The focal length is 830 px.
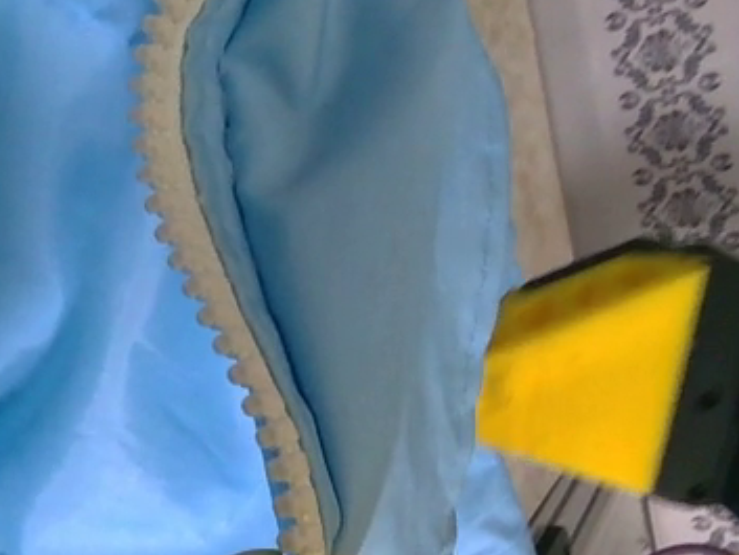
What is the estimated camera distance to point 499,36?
21.59 inches

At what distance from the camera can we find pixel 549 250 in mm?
587

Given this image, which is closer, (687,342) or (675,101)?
(687,342)

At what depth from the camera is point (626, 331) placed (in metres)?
0.171

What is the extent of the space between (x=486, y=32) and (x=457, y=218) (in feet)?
1.446

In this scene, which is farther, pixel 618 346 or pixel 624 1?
pixel 624 1

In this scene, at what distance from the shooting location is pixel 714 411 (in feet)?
0.584

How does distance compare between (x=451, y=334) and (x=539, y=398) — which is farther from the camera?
(x=539, y=398)

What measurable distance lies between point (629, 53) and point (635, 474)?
52.6cm

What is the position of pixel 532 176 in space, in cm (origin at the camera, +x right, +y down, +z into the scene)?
(10.9, -6.8, 57.3)

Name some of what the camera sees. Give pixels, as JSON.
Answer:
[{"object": "zipper strip", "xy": [170, 174]}]

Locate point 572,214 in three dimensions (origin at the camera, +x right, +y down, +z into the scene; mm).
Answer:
(165, -51, 693)

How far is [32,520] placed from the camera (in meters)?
0.175

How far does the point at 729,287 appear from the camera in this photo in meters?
0.171

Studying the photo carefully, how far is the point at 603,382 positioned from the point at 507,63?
0.415 metres

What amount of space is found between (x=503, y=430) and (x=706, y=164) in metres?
0.522

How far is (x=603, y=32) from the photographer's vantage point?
0.647 m

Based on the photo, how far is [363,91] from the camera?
0.106m
